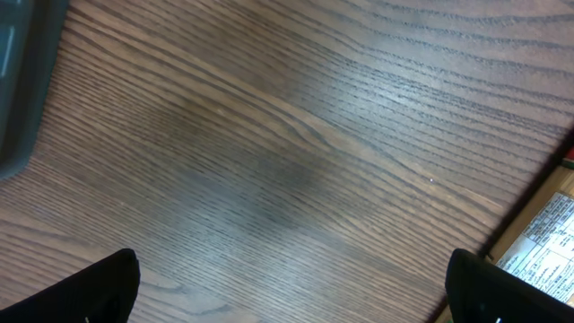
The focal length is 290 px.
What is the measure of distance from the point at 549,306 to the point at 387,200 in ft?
0.464

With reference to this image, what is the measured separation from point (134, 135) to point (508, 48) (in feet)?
0.804

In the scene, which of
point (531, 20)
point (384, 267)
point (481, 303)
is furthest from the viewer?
point (384, 267)

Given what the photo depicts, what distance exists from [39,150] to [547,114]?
34.1cm

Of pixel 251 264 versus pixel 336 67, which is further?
pixel 251 264

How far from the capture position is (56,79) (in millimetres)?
189

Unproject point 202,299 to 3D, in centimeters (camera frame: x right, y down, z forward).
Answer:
(-6.8, 10.8, 22.8)

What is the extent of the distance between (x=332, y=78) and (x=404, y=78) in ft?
0.147

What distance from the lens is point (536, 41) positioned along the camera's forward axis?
0.570 ft

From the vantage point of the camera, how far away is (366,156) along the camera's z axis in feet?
0.639

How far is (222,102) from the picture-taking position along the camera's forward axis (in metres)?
0.189

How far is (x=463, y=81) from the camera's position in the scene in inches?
7.12

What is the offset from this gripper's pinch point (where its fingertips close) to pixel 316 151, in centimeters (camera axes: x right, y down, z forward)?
(2.0, -4.1, 10.0)

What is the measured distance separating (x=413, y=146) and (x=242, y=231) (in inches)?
5.20

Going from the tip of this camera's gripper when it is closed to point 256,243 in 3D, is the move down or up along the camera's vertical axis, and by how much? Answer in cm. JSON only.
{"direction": "down", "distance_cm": 2.6}

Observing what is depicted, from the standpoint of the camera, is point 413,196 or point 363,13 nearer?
point 363,13

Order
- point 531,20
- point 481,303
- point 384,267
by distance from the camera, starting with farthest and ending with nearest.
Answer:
point 384,267
point 531,20
point 481,303

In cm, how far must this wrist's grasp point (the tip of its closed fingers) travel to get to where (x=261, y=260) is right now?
13.0

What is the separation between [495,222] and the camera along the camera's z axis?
0.667 feet

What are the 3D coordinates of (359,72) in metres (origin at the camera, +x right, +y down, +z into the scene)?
(0.044, -0.056, 0.182)

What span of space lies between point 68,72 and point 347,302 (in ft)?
0.835

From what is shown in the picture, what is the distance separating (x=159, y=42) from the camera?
0.181 metres

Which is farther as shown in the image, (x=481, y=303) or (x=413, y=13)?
(x=413, y=13)

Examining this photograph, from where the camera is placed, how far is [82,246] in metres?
0.220

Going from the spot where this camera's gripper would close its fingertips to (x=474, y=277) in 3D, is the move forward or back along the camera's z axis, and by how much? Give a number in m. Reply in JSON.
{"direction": "back", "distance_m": 0.018}

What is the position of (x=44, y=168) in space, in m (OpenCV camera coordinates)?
(-0.173, 0.004, 0.205)

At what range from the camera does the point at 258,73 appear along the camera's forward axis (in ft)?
0.603
